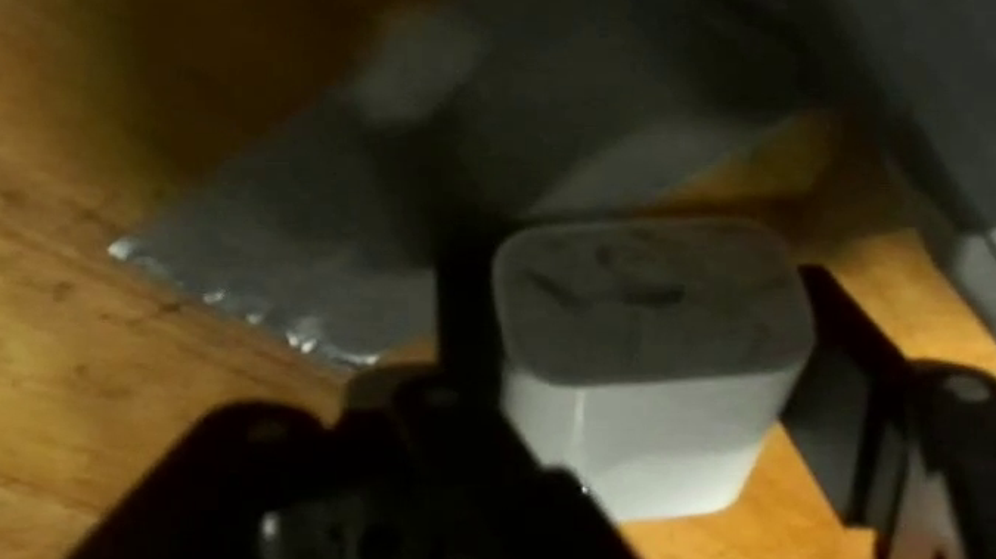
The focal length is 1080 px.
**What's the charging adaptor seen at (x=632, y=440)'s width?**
1.6 inches

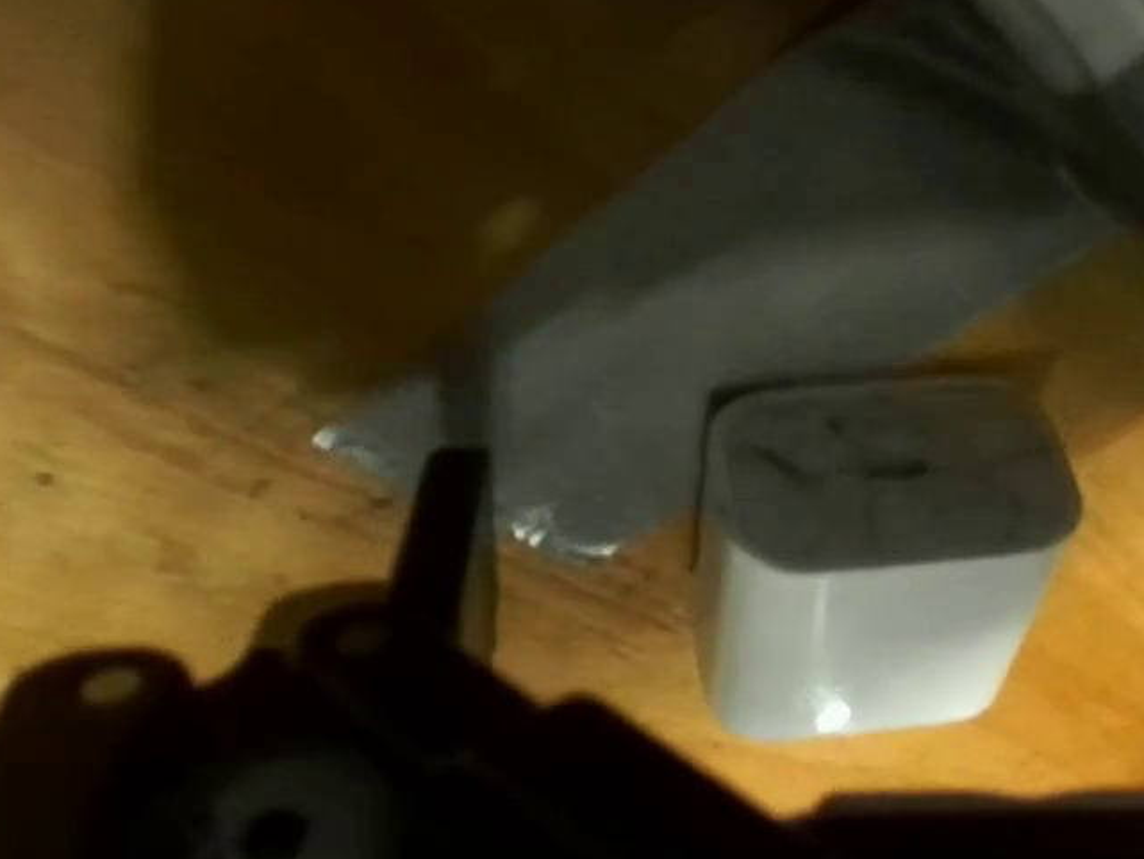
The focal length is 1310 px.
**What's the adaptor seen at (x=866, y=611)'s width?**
1.7 inches

